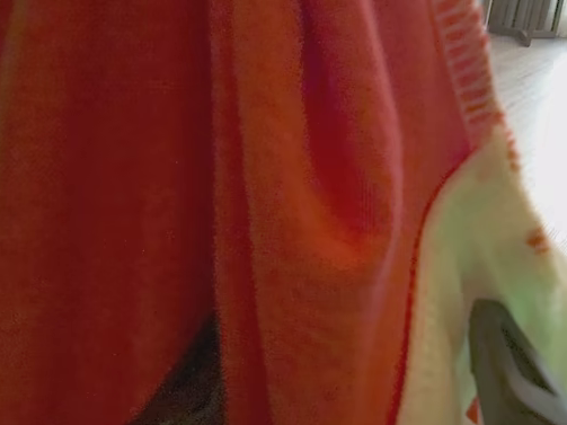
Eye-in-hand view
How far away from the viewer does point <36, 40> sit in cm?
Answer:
About 9.1 cm.
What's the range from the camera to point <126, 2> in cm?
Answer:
About 9.0 cm.
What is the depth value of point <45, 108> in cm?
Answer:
About 9.3 cm.
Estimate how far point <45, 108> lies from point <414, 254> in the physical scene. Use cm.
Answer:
About 6.4 cm.
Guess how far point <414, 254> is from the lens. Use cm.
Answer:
About 9.3 cm.
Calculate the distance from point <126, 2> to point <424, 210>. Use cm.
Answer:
About 5.8 cm.
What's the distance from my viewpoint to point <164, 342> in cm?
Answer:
About 10.1 cm.
